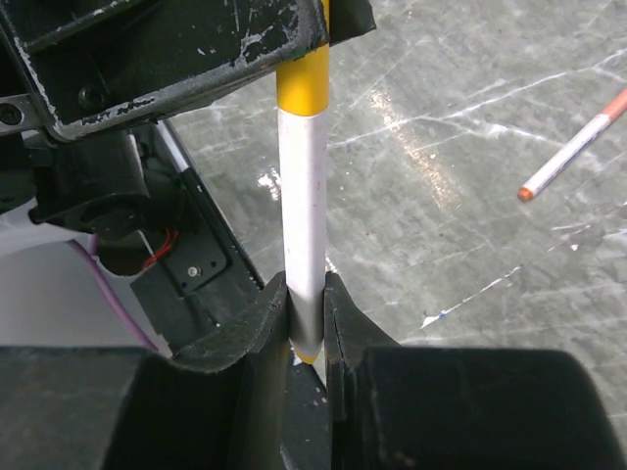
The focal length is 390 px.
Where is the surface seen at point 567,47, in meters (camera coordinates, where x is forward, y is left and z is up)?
(0.335, -0.217, 0.163)

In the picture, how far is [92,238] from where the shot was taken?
432 mm

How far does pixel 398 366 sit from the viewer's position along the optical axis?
33mm

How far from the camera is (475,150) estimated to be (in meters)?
0.348

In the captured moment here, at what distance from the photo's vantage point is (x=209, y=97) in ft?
0.353

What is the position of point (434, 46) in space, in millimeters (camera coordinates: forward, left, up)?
(363, -108, 177)

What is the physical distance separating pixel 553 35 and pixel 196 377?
415 mm

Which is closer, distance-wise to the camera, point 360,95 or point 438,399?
point 438,399

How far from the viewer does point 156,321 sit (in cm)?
41.0

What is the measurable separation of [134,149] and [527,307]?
1.170 ft

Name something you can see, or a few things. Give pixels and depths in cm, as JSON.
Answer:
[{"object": "thin white stick pen", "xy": [302, 196], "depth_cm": 10.4}]

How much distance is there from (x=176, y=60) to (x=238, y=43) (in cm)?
2.0

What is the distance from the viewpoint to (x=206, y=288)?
0.399 m

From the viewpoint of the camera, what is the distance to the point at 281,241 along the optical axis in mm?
387

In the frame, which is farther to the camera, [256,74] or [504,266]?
[504,266]

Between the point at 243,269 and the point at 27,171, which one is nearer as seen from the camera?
the point at 27,171

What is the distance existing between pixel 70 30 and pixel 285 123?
59 mm

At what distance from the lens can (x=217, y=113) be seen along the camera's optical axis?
41.4cm
